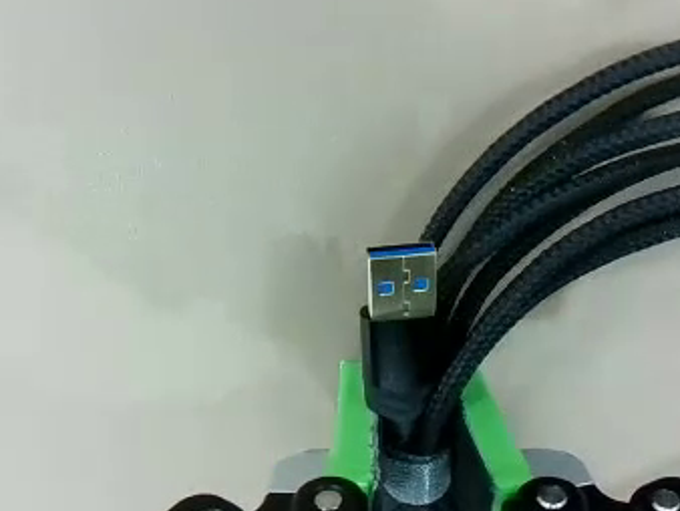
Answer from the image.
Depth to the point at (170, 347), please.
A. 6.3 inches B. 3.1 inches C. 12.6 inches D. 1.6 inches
A

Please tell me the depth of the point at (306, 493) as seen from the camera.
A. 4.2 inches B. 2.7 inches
A

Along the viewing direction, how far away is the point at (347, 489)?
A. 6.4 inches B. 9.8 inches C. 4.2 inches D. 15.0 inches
C

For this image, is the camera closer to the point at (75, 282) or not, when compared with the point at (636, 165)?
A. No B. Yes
A

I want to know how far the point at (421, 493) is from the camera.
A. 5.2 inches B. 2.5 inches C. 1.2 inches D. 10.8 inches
A

